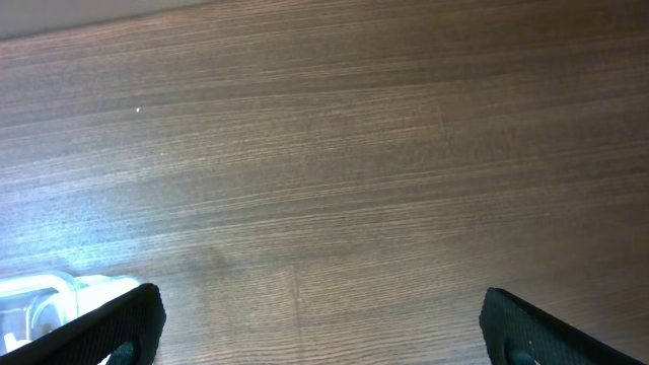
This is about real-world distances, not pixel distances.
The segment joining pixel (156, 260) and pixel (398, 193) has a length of 23 centimeters.
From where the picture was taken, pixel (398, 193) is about 32 centimeters away.
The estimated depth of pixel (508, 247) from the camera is 31 centimeters.
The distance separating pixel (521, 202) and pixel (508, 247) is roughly 5 centimeters.
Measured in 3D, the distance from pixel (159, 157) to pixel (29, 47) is 19 centimeters.
